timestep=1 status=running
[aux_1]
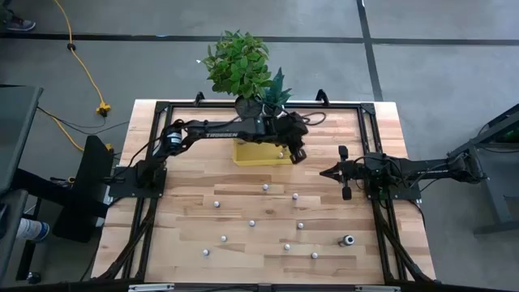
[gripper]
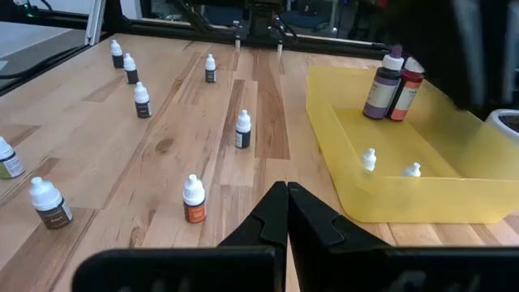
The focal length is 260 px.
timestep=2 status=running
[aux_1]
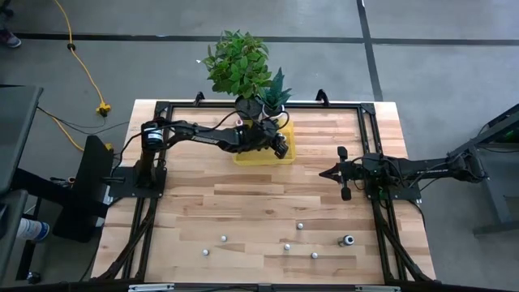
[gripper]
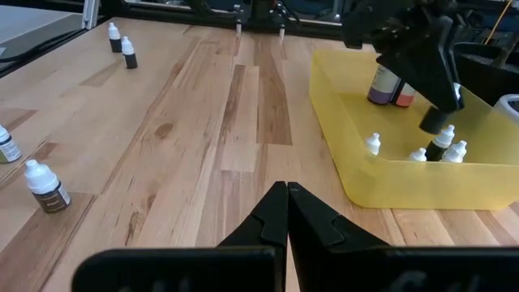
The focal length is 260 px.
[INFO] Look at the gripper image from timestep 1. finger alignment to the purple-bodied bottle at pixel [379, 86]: 17.6 cm right / 0.2 cm up
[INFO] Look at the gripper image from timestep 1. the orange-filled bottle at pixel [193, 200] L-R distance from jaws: 6.7 cm left
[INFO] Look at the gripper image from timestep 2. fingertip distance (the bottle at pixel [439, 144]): 24.6 cm
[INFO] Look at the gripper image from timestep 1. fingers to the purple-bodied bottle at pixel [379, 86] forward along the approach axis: 31.4 cm
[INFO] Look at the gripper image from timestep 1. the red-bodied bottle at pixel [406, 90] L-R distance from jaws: 21.8 cm right
